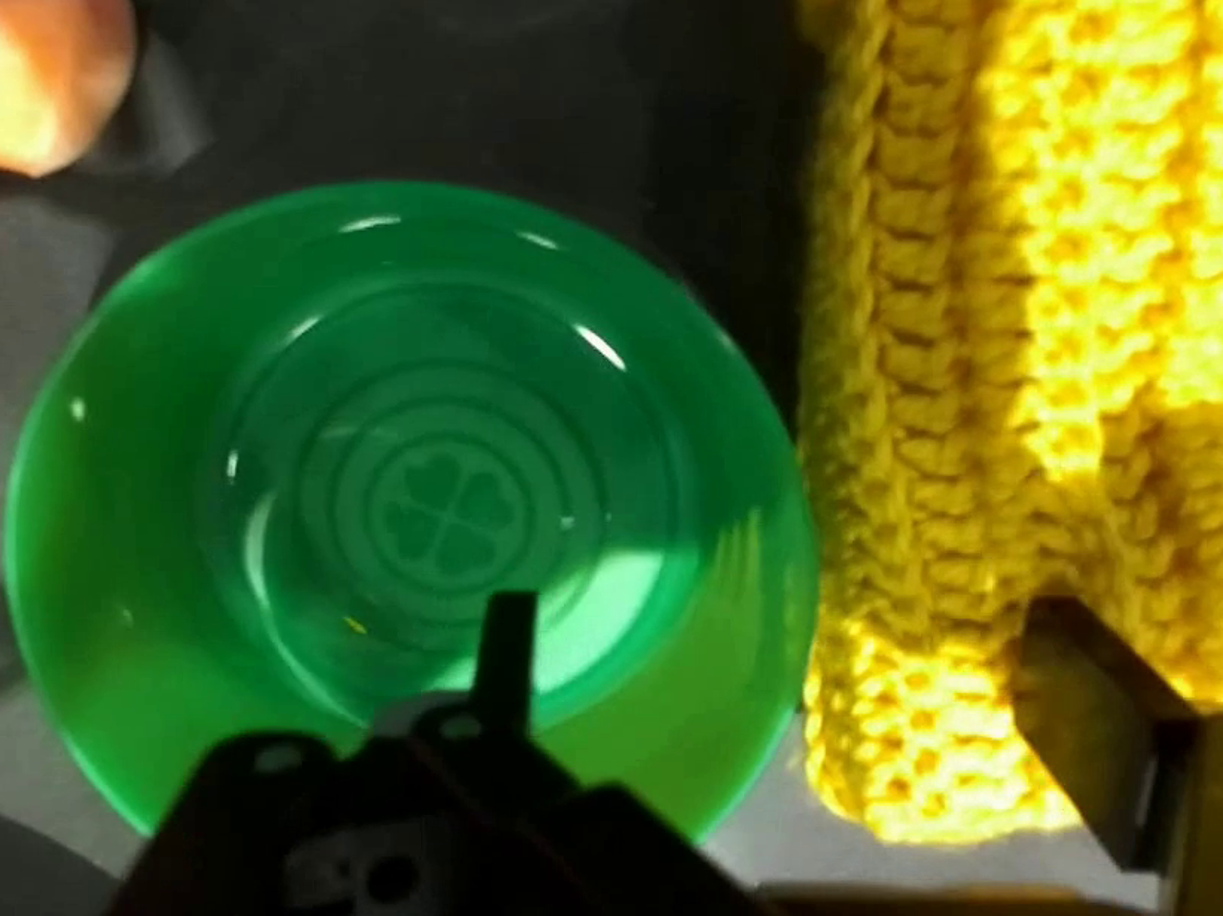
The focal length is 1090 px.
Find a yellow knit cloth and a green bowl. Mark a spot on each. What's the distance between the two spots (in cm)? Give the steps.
Yellow knit cloth: at (1095, 327), depth ≈ 15.0 cm
Green bowl: at (409, 385), depth ≈ 19.2 cm
Difference across the image ≈ 10.1 cm
Depth difference = 19.2 - 15.0 = 4.2 cm
Distance = √(difference across the image² + depth difference²) = √(10.1² + 4.2²) = 10.9 cm
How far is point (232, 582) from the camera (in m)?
0.20
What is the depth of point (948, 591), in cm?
16.3
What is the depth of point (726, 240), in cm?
18.9
